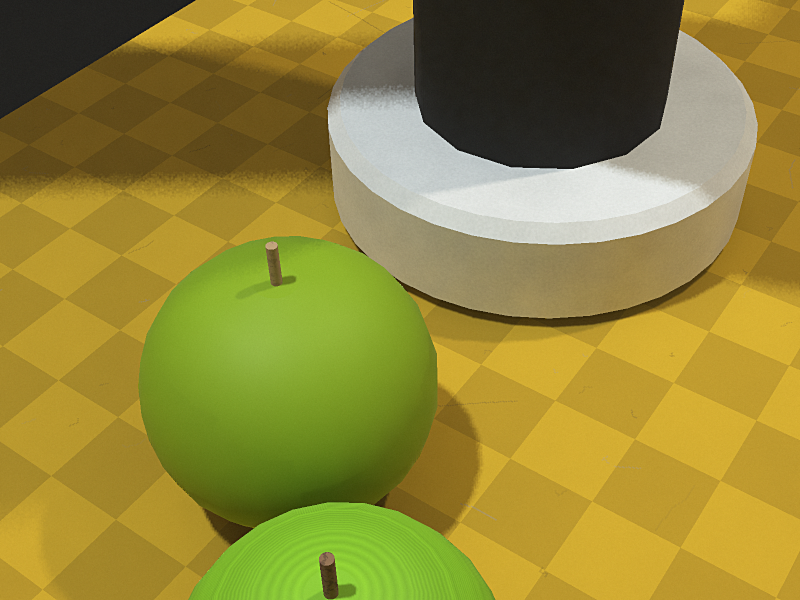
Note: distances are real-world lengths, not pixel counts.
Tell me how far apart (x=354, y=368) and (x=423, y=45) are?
0.115m

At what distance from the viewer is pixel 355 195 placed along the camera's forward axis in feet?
1.007

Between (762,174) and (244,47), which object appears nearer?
(762,174)

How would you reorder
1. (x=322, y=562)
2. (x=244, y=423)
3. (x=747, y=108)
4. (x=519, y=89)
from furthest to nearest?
(x=747, y=108) → (x=519, y=89) → (x=244, y=423) → (x=322, y=562)

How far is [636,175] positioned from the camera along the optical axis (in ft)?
0.958

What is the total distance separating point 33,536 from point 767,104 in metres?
0.277

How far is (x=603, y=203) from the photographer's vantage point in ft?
0.931

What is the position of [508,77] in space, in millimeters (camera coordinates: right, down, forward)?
(28, -57, 277)

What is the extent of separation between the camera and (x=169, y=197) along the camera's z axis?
34.6cm

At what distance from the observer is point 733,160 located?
0.297 meters

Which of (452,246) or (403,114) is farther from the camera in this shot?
(403,114)

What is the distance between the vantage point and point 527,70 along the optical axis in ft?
0.900

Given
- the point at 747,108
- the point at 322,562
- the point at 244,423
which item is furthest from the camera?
the point at 747,108

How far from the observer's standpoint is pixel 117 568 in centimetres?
24.8

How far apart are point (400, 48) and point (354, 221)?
64 mm

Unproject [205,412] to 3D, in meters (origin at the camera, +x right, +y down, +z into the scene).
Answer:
(-0.039, 0.023, 0.216)

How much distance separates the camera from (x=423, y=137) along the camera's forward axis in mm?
307

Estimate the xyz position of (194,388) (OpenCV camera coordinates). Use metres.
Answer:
(-0.041, 0.018, 0.217)

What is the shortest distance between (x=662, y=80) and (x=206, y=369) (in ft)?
0.505

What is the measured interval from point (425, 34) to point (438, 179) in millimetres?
39

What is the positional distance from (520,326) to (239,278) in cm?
10.1

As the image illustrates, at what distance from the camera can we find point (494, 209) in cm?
28.3

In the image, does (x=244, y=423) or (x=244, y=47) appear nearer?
(x=244, y=423)
